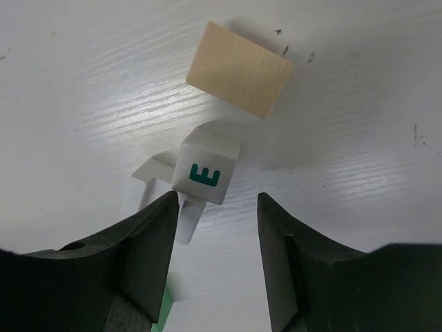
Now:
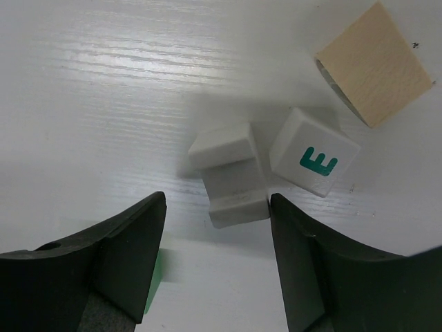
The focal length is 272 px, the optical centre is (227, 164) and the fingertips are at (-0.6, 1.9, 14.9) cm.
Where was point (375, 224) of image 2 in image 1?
[330, 196]
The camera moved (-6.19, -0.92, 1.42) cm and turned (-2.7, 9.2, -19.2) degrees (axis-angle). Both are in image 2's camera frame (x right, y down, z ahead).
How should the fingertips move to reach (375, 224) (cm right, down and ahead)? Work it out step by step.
In image 1: (330, 196)
Lens distortion: small
With the camera's turn undone = (330, 196) rotated by (2.7, -9.2, 19.2) degrees = (270, 206)
Shift in x = 270 − 375 = -105 px
Pixels from centre = 270 − 227 = 43 px
Depth = (focal length × move right − pixels from centre × move ahead) ÷ shift = (272 × (-6.19) − 43 × 1.42) ÷ (-105) = (-1683.68 − 61.06) ÷ (-105) = -1744.74 ÷ (-105) = 16.6 cm
Right of the camera = (x − centre x) × depth ÷ focal length = (375 − 227) × 16.6 ÷ 272 = 9.0 cm
Down from the camera = (y − centre y) × depth ÷ focal length = (224 − 164) × 16.6 ÷ 272 = 3.7 cm
Offset = (right, down, depth) − fingertips = (9.0, 3.7, 16.6) − (-0.6, 1.9, 14.9) = (9.6, 1.8, 1.7) cm
Between the fingers? no
